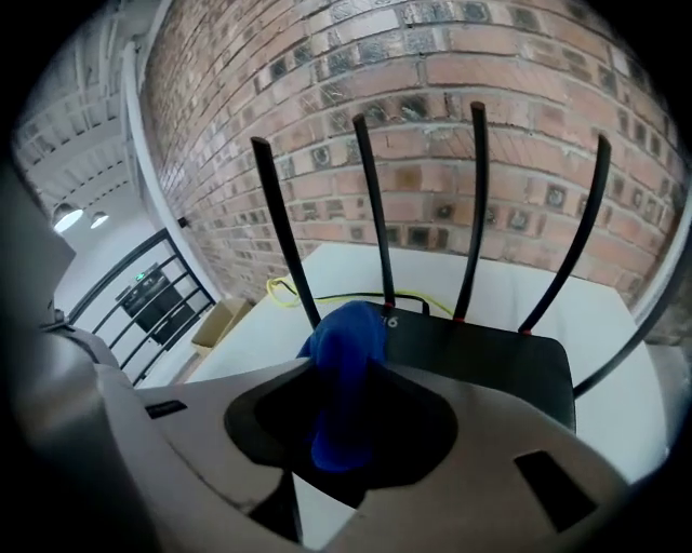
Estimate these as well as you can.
the spot at pixel (481, 355) compared to the spot at pixel (277, 291), nearer	The spot at pixel (481, 355).
depth to the spot at pixel (260, 259)	719mm.
the spot at pixel (396, 326) depth	162mm.
the spot at pixel (403, 350) z-depth	141mm.
